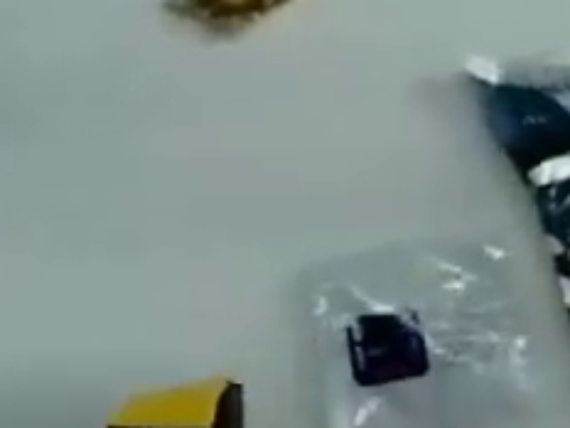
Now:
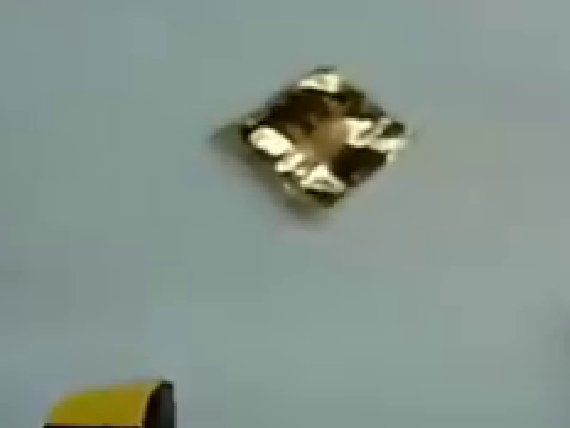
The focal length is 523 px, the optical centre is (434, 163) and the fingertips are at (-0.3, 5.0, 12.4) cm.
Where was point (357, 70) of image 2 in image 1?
out of view
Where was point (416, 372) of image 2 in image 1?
[307, 113]
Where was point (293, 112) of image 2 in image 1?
out of view
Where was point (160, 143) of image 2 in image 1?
[122, 15]
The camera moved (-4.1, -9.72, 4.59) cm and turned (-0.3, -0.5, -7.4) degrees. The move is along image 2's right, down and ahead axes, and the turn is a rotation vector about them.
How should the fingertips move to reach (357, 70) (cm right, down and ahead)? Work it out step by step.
Same point in image 1: out of view, so can't triangulate
Depth by eye ~ 24.7 cm
Right of the camera = (x - centre x) * depth / focal length = (357 - 434) * 24.7 / 523 = -3.6 cm
Down from the camera = (y - centre y) * depth / focal length = (70 - 163) * 24.7 / 523 = -4.4 cm
From the fingertips = (right, down, depth) - fingertips = (-3.6, -4.4, 24.7) - (-0.3, 5.0, 12.4) = (-3.3, -9.4, 12.3) cm
Between the fingers? no
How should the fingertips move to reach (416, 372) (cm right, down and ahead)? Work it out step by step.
Same point in image 1: (307, 113)
Lens distortion: large, but it has little effect on this depth
Corrected for the turn = (307, 113) rotated by (0.3, 0.5, 7.4) degrees = (319, 95)
Shift in y = 95 - 372 = -277 px
Pixels from centre = 95 - 163 = -68 px
Depth = (focal length * move down - pixels from centre * move ahead) / shift = (523 * (-9.72) - (-68) * 4.59) / (-277) = (-5083.56 - (-312.12)) / (-277) = -4771.44 / (-277) = 17.2 cm
Right of the camera ~ -0.6 cm
Down from the camera ~ 7.3 cm
From the fingertips = (right, down, depth) - fingertips = (-0.6, 7.3, 17.2) - (-0.3, 5.0, 12.4) = (-0.3, 2.3, 4.8) cm
Between the fingers? no
